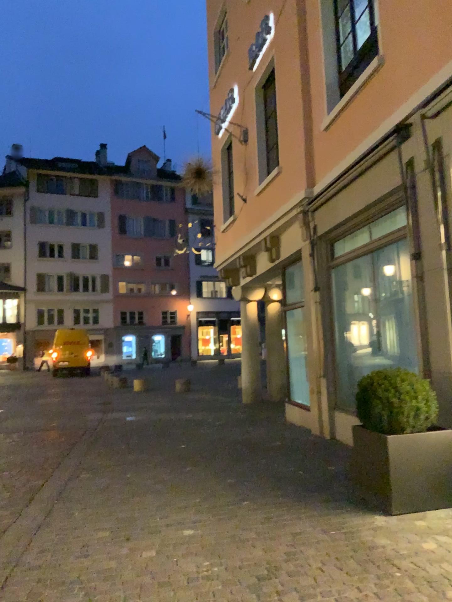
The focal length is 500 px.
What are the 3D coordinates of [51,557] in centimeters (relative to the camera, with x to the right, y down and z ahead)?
(-115, 174, 332)

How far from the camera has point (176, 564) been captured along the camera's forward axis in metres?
3.06

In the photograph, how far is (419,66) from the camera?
4441mm

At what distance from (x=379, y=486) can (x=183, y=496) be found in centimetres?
171

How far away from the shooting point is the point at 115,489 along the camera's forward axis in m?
4.82

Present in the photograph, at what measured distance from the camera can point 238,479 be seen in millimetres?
4930

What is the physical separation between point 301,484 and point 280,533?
121 centimetres

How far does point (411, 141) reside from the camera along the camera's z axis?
4.56m

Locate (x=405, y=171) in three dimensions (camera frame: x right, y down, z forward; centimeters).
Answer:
(168, -115, 469)

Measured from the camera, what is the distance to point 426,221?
453cm

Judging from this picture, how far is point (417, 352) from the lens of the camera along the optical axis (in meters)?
4.68

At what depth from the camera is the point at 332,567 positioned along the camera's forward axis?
2920mm

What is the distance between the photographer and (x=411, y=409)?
3.94 metres

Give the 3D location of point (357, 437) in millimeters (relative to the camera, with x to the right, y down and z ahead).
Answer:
(1112, 1198, 4203)

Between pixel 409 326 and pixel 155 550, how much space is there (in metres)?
2.99

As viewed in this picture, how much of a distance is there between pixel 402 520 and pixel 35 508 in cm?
302
